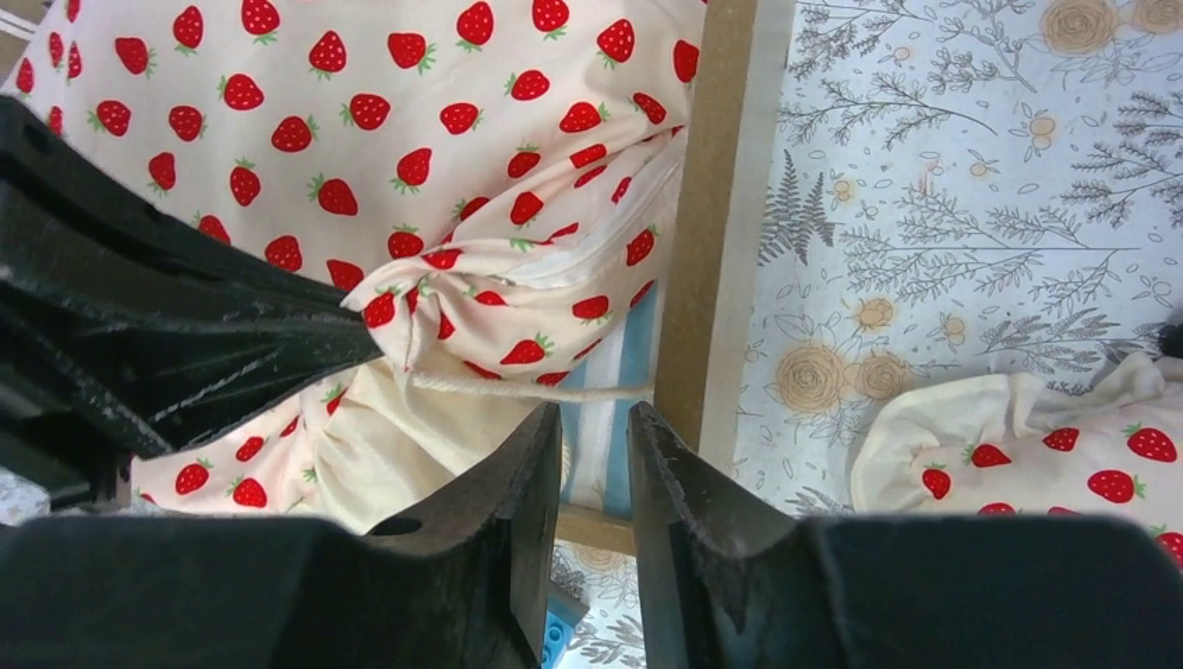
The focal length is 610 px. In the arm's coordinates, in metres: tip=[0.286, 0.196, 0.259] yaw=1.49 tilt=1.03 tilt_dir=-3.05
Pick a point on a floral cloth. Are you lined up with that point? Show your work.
Floral cloth: at (424, 149)
Going straight down, the gripper lands at: (706, 419)
Offset right in the image: about -0.100 m
Offset up in the image: about 0.117 m
Image right, in the arm's axes = (cos(yaw), sin(yaw)) = (cos(1.49), sin(1.49)) = (0.081, 0.997)
Image up, in the arm's axes = (-sin(yaw), cos(yaw)) = (-0.997, 0.081)
Move = offset right * image right + offset up * image up = -0.100 * (0.081, 0.997) + 0.117 * (-0.997, 0.081) = (-0.125, -0.090) m
Target = tip + move = (0.286, 0.196) + (-0.125, -0.090) = (0.161, 0.106) m
Distance to move = sqrt((-0.125)^2 + (-0.090)^2) = 0.154 m
Lined up (within 0.02 m)? 0.154 >= 0.02, so no
